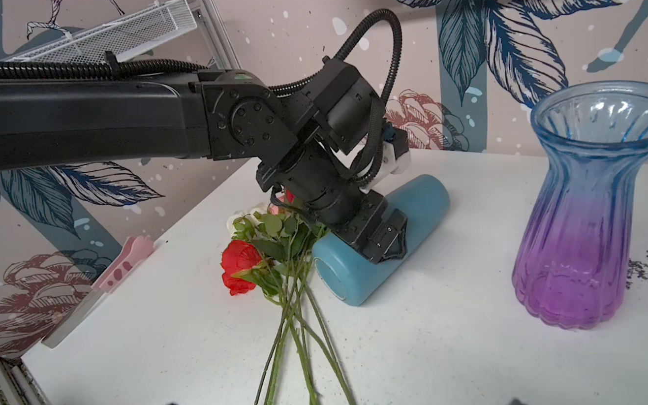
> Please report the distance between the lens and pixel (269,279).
53.0 cm
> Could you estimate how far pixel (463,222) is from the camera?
51.3 cm
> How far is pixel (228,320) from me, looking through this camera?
51.2 cm
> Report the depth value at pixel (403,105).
70.6 cm
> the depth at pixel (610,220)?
26.4 cm
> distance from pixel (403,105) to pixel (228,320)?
51.7 cm
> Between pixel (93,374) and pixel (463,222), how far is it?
61.8 cm
